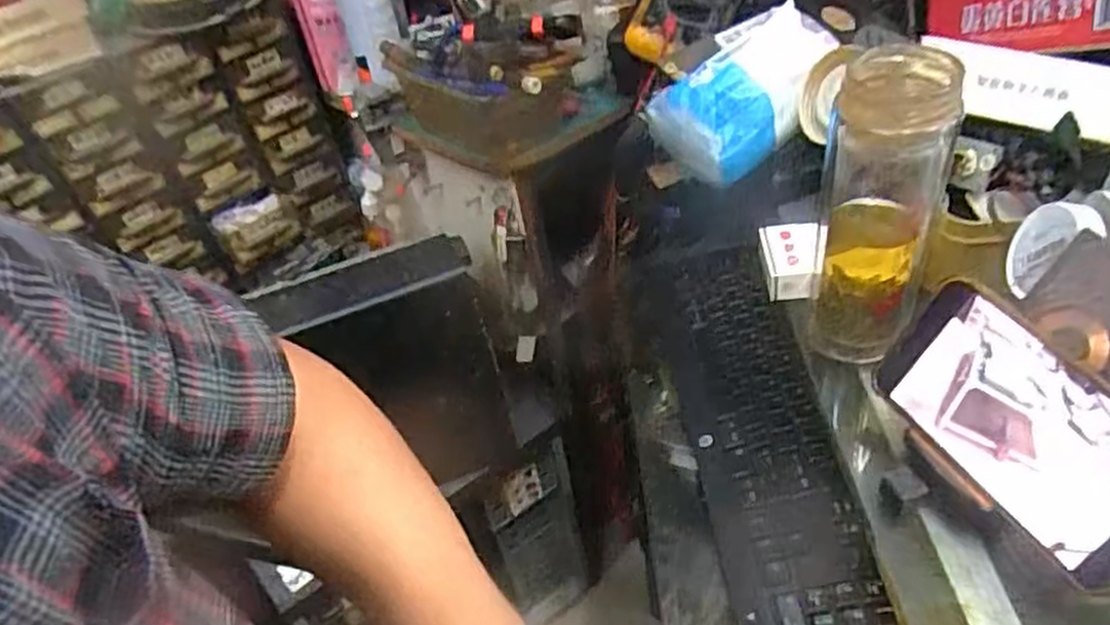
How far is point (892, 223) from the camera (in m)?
0.411
